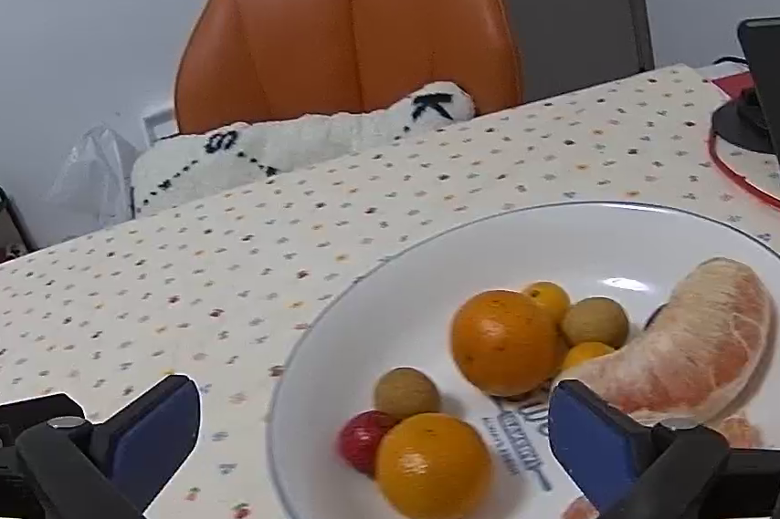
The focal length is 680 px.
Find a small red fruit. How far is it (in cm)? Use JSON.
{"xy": [358, 440], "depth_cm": 23.8}
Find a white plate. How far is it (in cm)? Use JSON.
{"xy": [627, 254], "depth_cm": 28.7}
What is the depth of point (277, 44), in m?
0.861
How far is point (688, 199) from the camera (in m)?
0.355
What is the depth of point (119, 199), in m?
1.607
